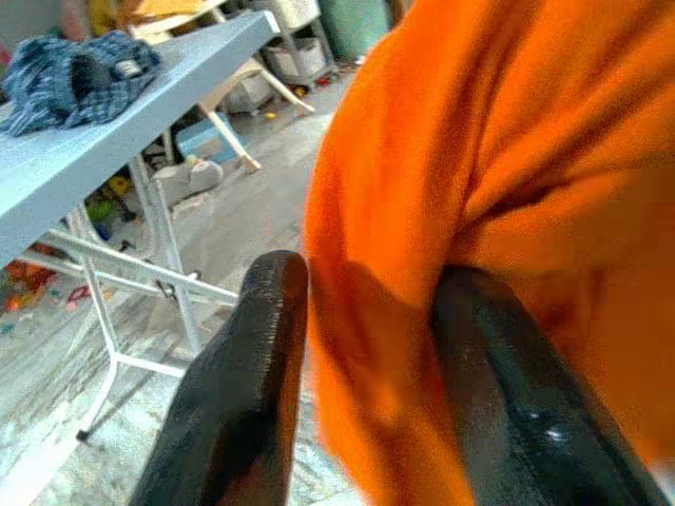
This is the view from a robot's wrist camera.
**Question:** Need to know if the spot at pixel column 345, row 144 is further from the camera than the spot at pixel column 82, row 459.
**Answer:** No.

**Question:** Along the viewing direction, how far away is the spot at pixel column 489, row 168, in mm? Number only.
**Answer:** 81

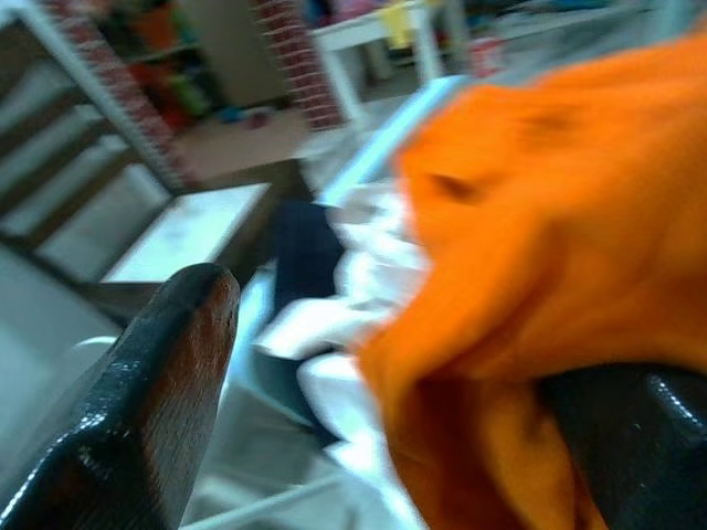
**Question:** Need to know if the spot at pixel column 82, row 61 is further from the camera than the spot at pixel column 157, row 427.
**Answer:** Yes.

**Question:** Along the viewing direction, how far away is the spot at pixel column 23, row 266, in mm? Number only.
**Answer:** 956

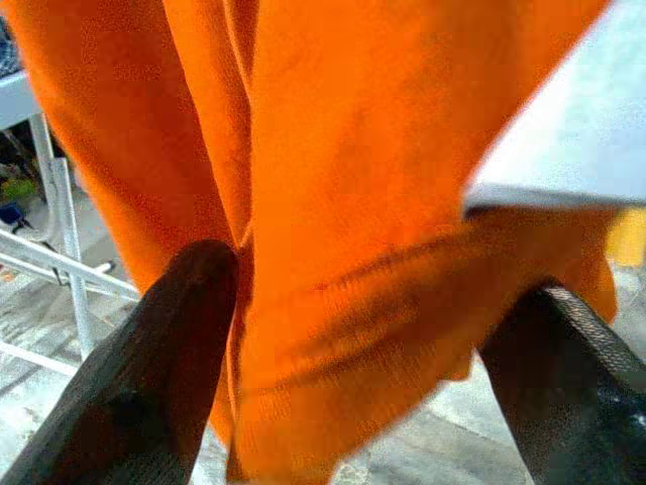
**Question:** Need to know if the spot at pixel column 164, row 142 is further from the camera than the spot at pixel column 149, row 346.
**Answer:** Yes.

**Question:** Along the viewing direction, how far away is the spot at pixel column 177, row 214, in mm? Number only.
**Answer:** 104

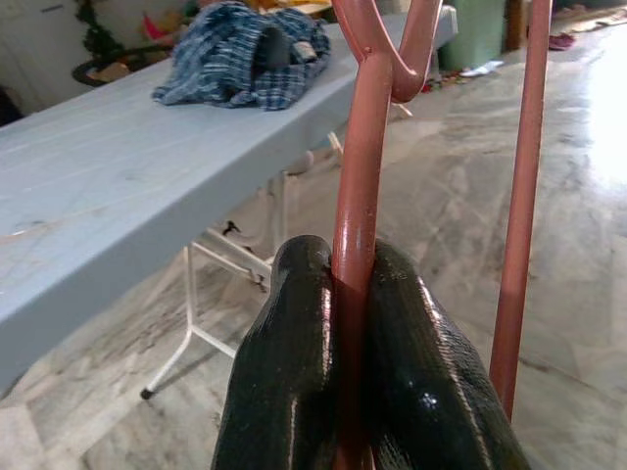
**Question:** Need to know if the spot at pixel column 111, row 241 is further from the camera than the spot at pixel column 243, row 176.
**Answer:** No.

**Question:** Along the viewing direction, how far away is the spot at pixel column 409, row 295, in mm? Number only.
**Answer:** 66

